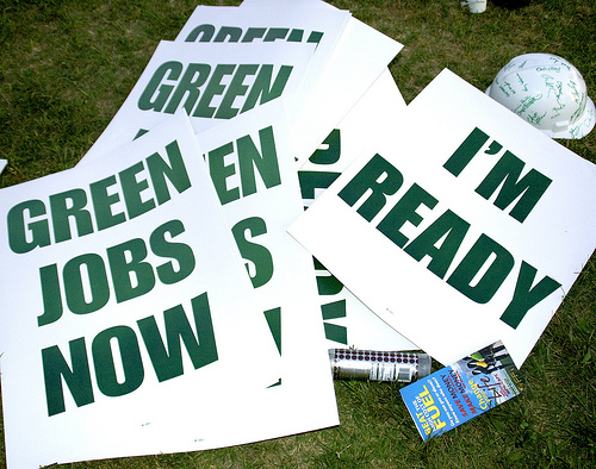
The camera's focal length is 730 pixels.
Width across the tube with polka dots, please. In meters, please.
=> 0.05
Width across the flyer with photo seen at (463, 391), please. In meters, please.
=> 0.10
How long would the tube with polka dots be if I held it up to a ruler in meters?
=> 0.18
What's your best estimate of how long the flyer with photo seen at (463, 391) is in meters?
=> 0.21
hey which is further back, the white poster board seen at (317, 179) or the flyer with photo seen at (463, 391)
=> white poster board
